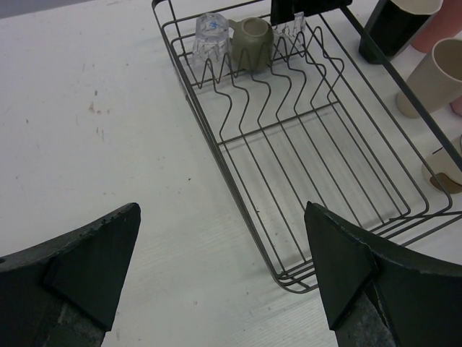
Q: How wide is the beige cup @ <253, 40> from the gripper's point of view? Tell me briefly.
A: The span of the beige cup @ <253, 40> from edge to edge is 2.4 inches.
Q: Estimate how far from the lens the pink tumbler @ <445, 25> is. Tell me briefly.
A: The distance from the camera to the pink tumbler @ <445, 25> is 18.2 inches.
